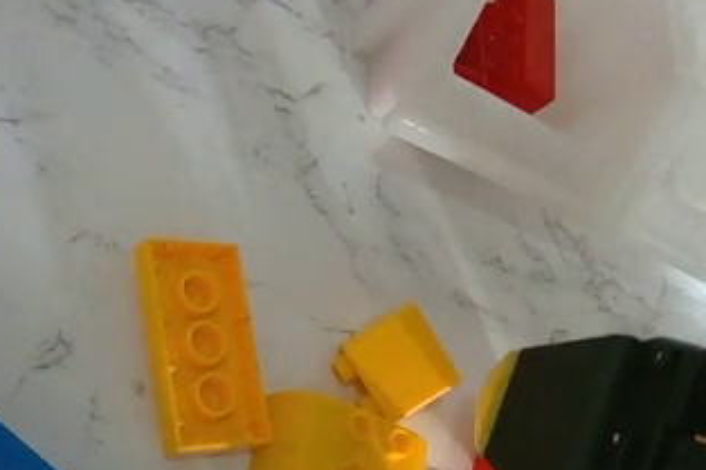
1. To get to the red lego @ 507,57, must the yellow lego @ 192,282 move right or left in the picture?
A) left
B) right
B
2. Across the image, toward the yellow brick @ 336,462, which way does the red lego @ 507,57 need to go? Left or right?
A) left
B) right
A
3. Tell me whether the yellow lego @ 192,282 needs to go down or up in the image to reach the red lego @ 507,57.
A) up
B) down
A
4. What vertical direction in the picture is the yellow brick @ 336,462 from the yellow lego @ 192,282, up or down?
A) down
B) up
A
